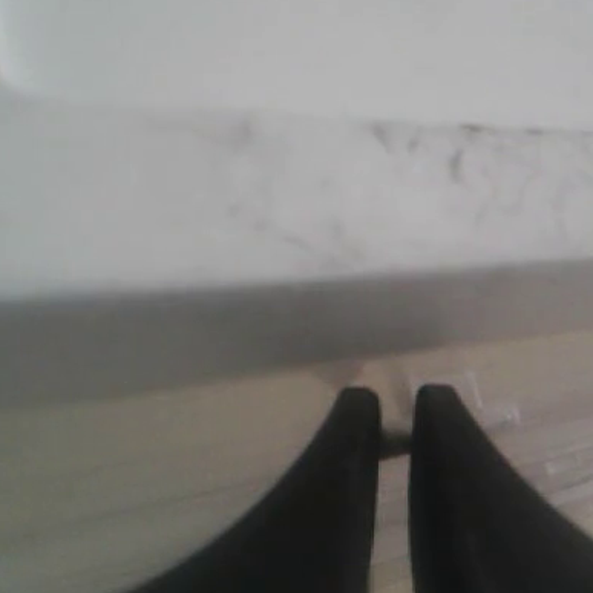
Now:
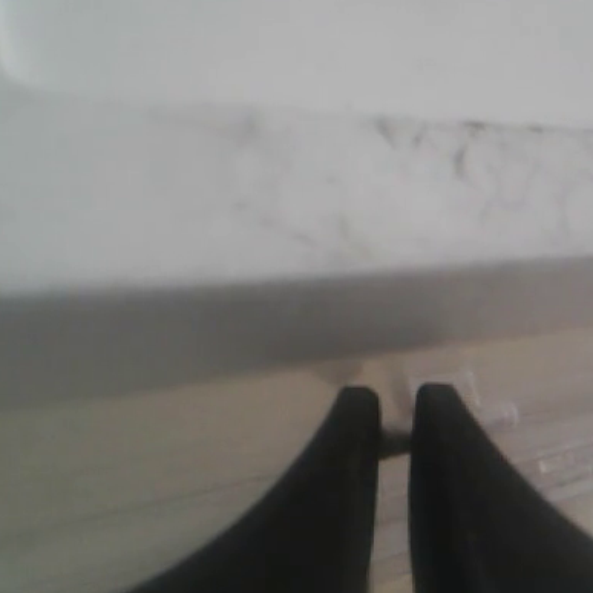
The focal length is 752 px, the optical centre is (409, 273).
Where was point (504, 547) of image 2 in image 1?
on the gripper
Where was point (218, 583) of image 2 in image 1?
on the gripper
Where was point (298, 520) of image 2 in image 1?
on the gripper
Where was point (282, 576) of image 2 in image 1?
on the gripper
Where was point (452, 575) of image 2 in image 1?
on the gripper
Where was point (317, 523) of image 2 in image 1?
on the gripper
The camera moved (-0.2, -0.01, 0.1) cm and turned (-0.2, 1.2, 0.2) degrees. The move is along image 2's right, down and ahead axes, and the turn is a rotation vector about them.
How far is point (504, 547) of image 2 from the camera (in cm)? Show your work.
Same point in image 1: it moves with the camera, so can't triangulate
Depth by eye ≈ 7.1 cm
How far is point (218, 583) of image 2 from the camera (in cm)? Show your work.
Same point in image 1: it moves with the camera, so can't triangulate
Depth by eye ≈ 6.2 cm
